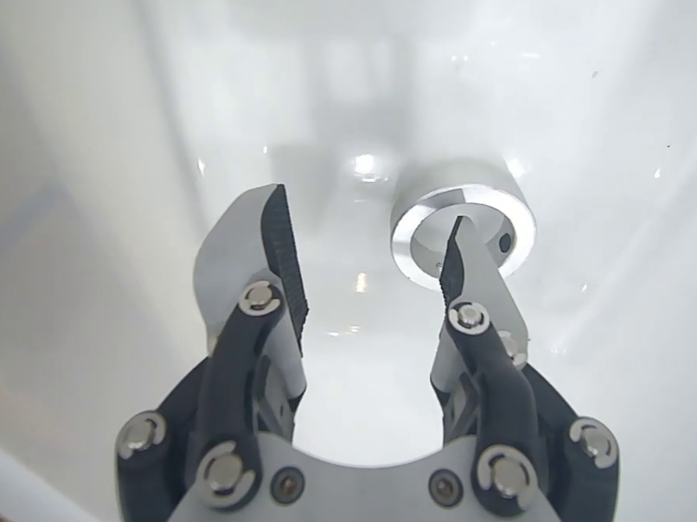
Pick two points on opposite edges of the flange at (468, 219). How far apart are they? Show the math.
True span ≈ 4.5 cm
Opposite edges: (391, 236), (528, 207)
Span in the image = √((528 - 391)² + (236 - 207)²) = 140 px
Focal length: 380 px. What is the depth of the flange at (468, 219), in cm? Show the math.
Depth = focal length · true span / span in the image = 380 · 4.5 / 140 = 12.2 cm
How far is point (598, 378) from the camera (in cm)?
19.8
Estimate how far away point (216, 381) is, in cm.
7.2
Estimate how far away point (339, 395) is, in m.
0.226
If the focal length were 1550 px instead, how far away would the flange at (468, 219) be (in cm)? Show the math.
Depth = focal length · true span / span in the image = 1550 · 4.5 / 140 = 49.8 cm
